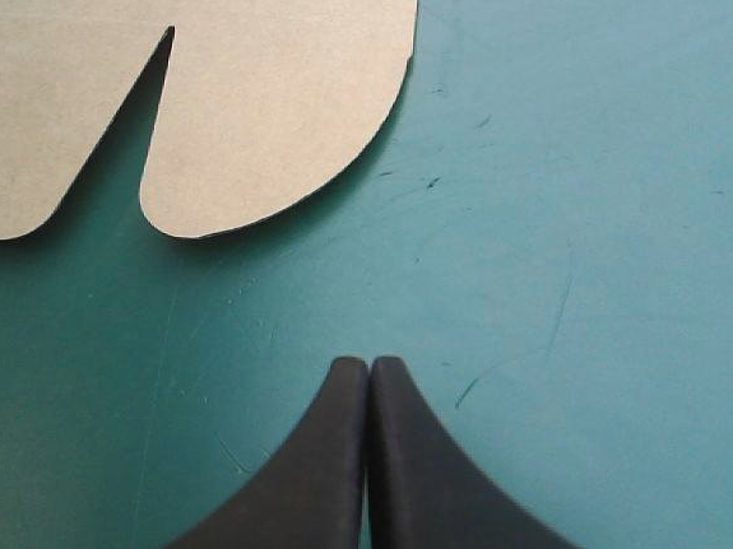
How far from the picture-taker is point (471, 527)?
0.069m

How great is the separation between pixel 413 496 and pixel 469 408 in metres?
0.131

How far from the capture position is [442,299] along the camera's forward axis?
0.693 ft

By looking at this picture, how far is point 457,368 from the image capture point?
20.5 cm

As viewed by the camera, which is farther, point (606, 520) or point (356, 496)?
point (606, 520)

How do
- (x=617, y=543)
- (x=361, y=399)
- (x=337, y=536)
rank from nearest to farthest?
(x=337, y=536) < (x=361, y=399) < (x=617, y=543)

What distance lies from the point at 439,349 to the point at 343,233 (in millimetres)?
52

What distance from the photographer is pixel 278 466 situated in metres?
0.082

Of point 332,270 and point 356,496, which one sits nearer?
point 356,496

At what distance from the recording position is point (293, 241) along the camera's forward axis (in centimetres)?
22.3

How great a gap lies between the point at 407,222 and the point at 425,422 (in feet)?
0.437

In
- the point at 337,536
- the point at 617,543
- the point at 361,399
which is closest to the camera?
the point at 337,536

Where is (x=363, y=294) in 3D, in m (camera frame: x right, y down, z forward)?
(-0.001, 0.007, 0.214)

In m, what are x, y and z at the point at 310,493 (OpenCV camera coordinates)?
(-0.007, 0.026, 0.076)

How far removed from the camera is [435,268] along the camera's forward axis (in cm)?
21.5

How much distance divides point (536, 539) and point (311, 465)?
1.14 inches

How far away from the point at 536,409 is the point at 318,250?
89 millimetres

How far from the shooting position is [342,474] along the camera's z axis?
81 mm

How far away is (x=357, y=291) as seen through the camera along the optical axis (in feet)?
0.703

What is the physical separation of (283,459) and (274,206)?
14.4 centimetres

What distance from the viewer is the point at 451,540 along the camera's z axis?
0.066 metres

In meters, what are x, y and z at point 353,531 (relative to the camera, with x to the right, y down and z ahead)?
(-0.001, 0.027, 0.068)

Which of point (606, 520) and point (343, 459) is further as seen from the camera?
point (606, 520)
